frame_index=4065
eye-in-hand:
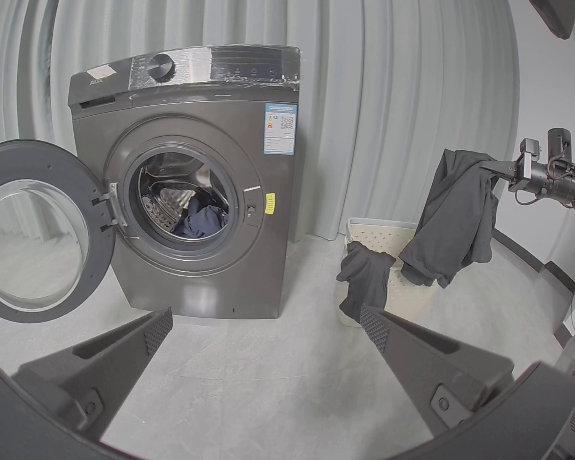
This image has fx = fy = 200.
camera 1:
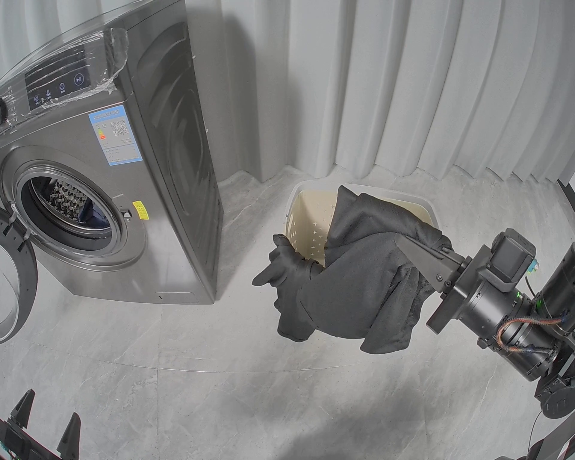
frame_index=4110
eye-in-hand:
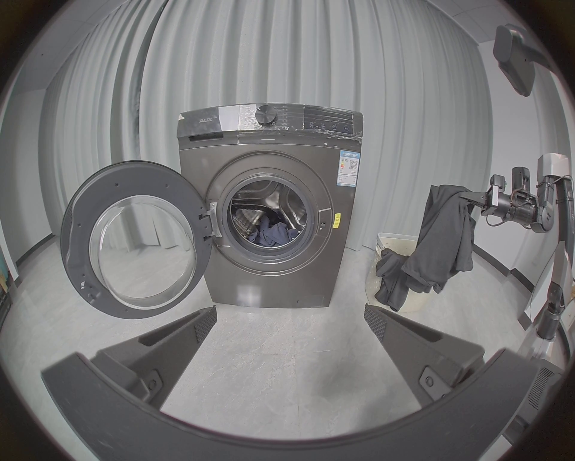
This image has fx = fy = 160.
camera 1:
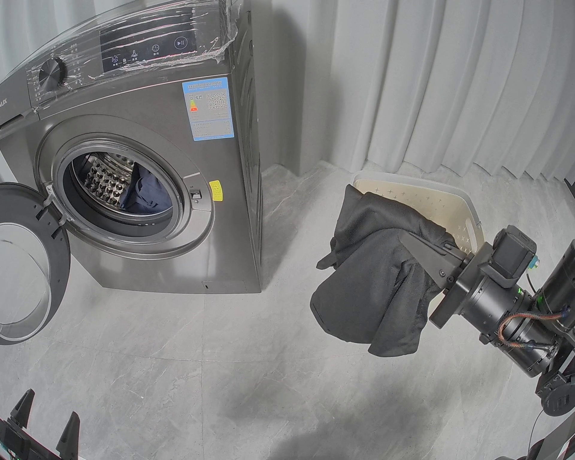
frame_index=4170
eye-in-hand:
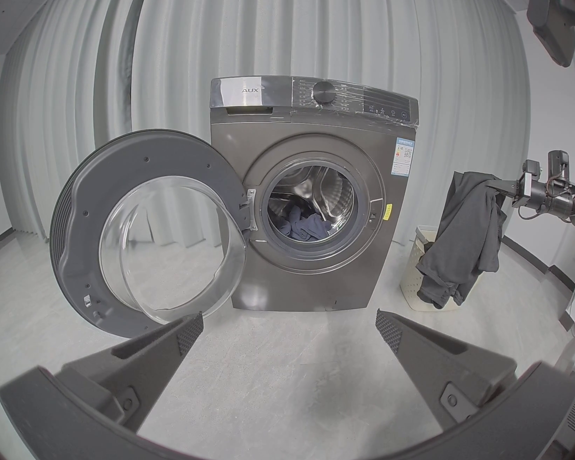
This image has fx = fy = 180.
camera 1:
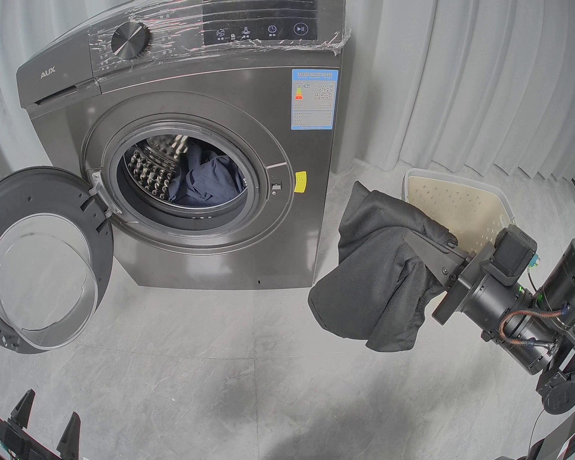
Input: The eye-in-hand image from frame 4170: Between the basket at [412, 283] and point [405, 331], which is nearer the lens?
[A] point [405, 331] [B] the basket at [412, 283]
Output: [A]
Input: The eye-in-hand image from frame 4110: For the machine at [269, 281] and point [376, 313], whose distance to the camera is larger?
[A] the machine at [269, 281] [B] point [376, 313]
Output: [A]
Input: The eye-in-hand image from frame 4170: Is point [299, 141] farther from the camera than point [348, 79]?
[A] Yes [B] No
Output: [B]
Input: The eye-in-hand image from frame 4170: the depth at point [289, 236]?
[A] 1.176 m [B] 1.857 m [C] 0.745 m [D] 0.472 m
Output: [C]
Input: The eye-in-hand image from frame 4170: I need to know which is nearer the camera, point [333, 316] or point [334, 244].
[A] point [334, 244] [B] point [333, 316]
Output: [A]
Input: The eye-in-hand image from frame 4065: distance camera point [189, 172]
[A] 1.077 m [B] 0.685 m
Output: [B]
